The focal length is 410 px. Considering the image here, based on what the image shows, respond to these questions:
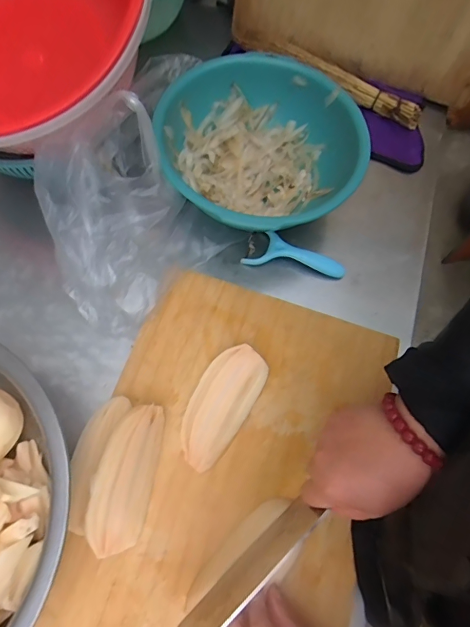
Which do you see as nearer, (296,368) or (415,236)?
(296,368)

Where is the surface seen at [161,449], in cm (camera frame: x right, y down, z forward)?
(-8.3, 15.5, 46.5)

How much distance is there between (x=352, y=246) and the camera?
613mm

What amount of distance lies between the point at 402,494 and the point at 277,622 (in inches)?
7.39

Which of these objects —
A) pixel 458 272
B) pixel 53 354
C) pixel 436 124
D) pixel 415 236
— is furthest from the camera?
pixel 458 272

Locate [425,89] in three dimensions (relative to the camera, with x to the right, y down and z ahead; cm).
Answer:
(34.0, -40.1, 73.1)

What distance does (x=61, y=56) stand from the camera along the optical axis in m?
0.539

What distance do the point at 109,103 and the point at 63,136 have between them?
0.072 m

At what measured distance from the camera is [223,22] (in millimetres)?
817

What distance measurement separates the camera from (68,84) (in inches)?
20.60

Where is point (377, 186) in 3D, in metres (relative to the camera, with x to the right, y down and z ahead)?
(0.226, -0.201, 0.649)

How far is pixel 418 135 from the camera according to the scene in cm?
68.6

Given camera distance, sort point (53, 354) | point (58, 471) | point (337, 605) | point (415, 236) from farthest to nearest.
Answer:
point (415, 236)
point (53, 354)
point (337, 605)
point (58, 471)

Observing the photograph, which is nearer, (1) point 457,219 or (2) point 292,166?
(2) point 292,166

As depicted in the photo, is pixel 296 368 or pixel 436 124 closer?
pixel 296 368

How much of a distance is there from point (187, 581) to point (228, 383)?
8.20 inches

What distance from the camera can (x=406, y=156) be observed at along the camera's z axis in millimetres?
667

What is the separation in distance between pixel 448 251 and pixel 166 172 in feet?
4.445

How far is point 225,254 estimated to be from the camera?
0.584 m

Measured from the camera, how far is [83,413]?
50.4 centimetres

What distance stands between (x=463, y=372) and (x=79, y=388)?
418 mm

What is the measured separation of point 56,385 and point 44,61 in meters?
0.435

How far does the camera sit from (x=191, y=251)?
1.808 ft
